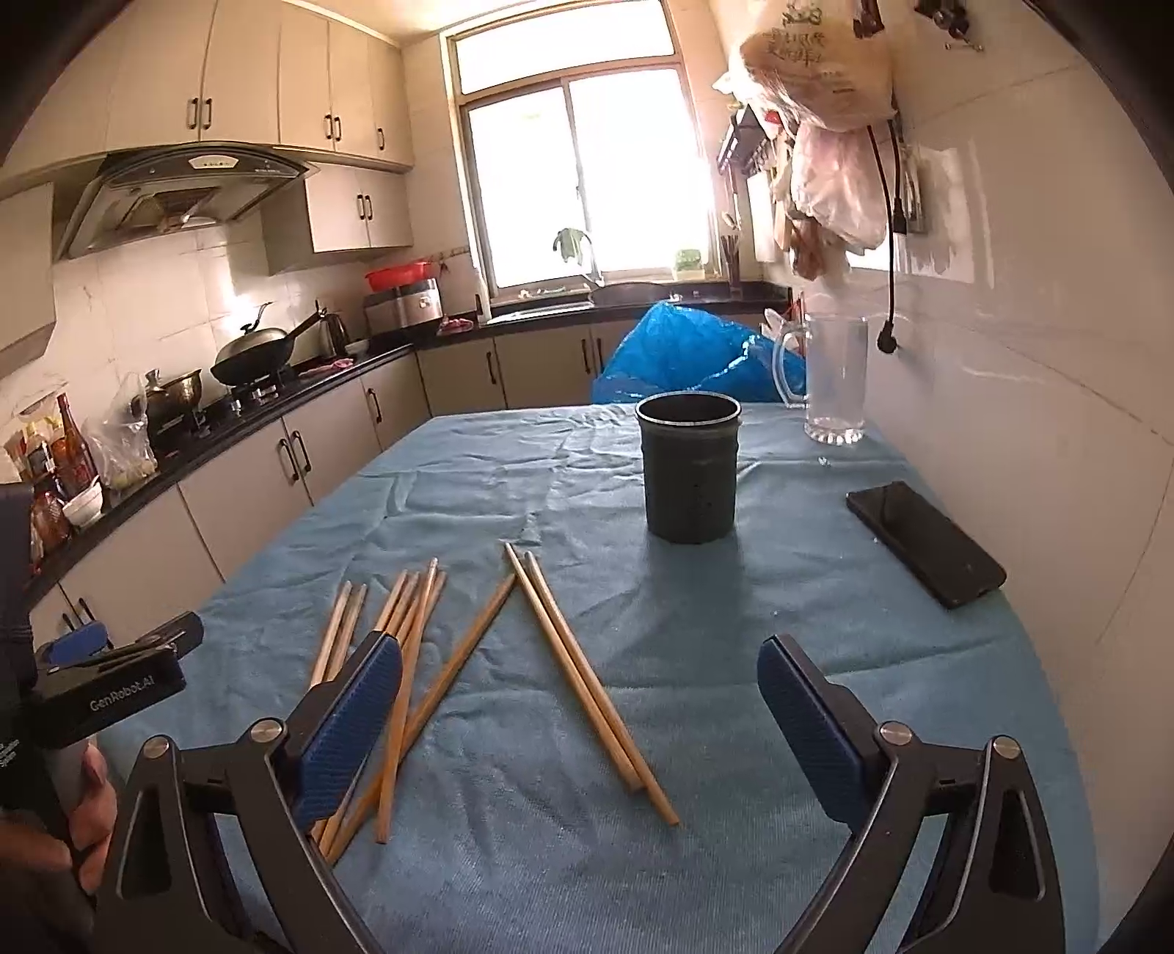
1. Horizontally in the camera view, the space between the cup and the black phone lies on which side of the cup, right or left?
Right.
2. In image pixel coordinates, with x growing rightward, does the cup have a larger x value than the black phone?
No.
